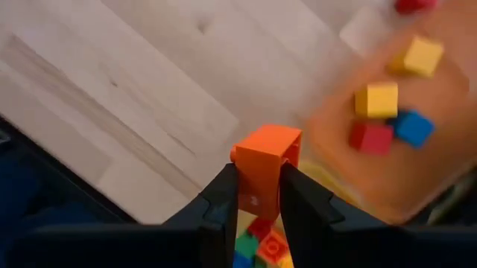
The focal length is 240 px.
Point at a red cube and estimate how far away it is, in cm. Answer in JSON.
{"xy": [371, 135], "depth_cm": 24.8}
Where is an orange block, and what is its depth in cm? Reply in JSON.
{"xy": [269, 148], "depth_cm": 9.6}
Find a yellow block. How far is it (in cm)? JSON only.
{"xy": [375, 99], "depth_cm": 24.3}
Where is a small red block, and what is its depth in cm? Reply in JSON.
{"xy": [258, 229], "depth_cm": 28.1}
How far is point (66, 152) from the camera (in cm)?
30.1
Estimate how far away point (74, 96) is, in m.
0.288
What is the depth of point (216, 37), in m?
0.270
